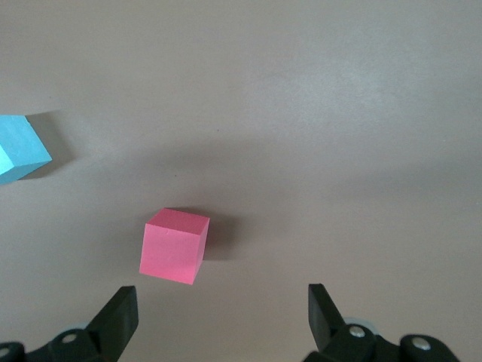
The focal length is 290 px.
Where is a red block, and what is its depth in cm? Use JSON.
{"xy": [173, 246], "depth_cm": 31.2}
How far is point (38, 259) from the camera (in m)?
0.387
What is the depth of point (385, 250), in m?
0.363
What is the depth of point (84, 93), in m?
0.344
